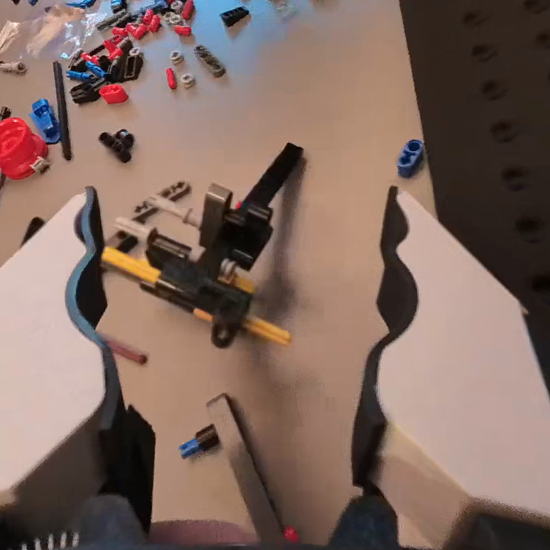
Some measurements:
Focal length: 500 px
Question: Say the depth of the spot at pixel column 503, row 363. (Unit: cm)
Answer: The depth is 8.2 centimetres.

Question: How far back from the lens is the spot at pixel column 427, row 206, in cm?
Answer: It's about 20.6 centimetres away.

Question: Along the viewing direction, how far away is the spot at pixel column 220, row 11, in cm?
Answer: Roughly 30.0 centimetres from the viewpoint.

Question: Please tell me whether the spot at pixel column 340, row 347 or the spot at pixel column 392, row 426 is farther from the camera.
Answer: The spot at pixel column 340, row 347 is more distant.

Question: the depth at the spot at pixel column 458, row 352, in cm?
Answer: About 8.4 centimetres from the camera.

Question: Quick one: depth of the spot at pixel column 518, row 270, in cm?
Answer: Somewhere near 16.5 centimetres.

